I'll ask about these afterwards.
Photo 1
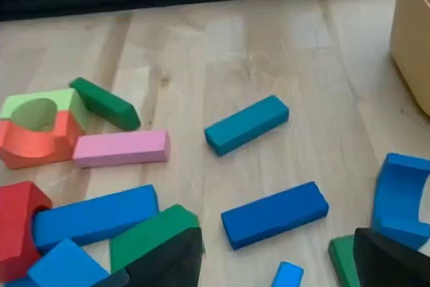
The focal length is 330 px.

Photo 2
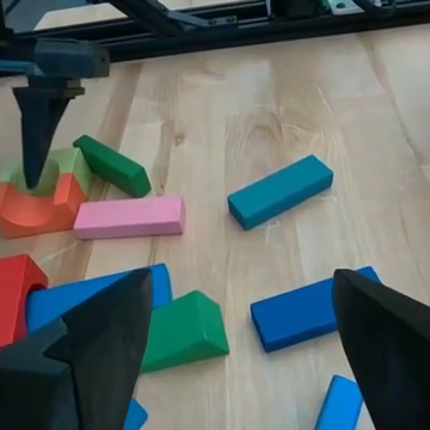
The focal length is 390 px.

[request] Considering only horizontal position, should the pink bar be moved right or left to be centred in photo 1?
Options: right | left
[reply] right
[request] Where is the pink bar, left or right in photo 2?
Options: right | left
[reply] left
